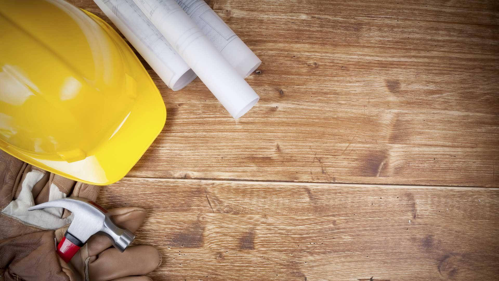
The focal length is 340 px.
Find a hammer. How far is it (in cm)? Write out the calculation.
Position in the image: (86, 226)
Edge pixels: (29, 208), (132, 240)
Size in the image = √((132 − 29)² + (240 − 208)²) = 108 px
Physical size ≈ 13.0 cm
Depth = focal length × physical size ÷ size in the image = 340 × 13.0 ÷ 108 = 40.9 cm
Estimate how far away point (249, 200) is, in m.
0.46
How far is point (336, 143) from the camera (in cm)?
46.8
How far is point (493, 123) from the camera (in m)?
0.48
